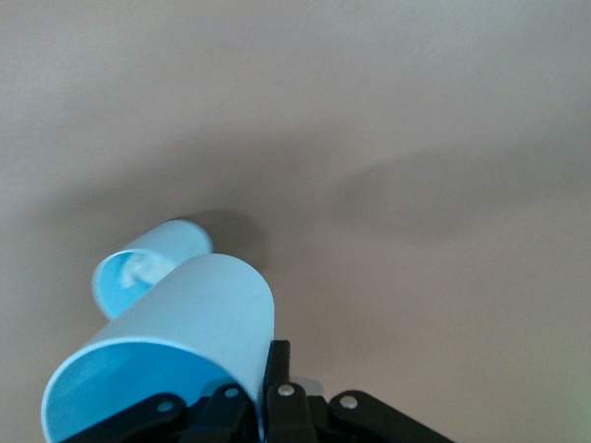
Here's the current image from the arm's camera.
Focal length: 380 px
Would you say the point at column 8, row 329 sits under 200 millimeters away from the camera?
Answer: no
how far away is the point at column 389, row 39 from the held cup near column 165, row 366
Answer: 254 millimeters
So how far away from us is the point at column 355, row 101 in this picture?
Answer: 288 millimeters
Pick the farther one: the point at column 488, row 274 or the held cup near column 165, row 366.
Answer: the point at column 488, row 274
Which of the point at column 154, row 224 or the point at column 389, row 39 is the shorter distance from the camera?
Answer: the point at column 389, row 39
Could you work out the distance between the point at column 4, row 40 and the point at column 134, row 72?
Answer: 104 millimeters
Is the separation between the point at column 4, row 40 and the camera under 150 millimeters?
Answer: no
